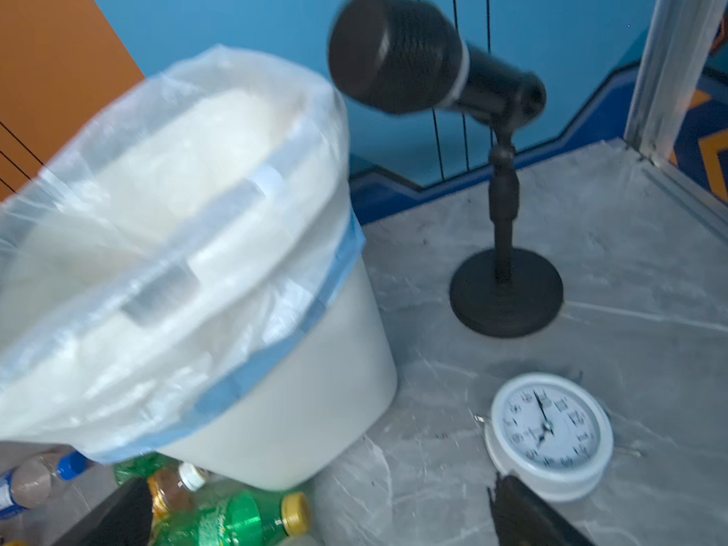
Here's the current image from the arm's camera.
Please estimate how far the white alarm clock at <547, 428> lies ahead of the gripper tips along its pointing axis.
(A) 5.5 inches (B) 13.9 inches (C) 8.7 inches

A

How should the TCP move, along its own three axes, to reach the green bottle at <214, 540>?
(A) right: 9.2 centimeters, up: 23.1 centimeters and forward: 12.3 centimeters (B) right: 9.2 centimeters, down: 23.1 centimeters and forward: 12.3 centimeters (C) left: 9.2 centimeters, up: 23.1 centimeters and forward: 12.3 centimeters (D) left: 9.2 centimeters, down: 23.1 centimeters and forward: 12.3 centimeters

D

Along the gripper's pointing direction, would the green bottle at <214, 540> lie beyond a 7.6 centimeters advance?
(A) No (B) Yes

B

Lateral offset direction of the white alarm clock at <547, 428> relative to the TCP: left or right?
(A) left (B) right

B

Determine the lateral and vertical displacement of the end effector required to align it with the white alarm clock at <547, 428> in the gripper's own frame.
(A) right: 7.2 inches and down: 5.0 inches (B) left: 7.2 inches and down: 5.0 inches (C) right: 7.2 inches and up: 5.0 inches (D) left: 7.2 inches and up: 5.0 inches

A

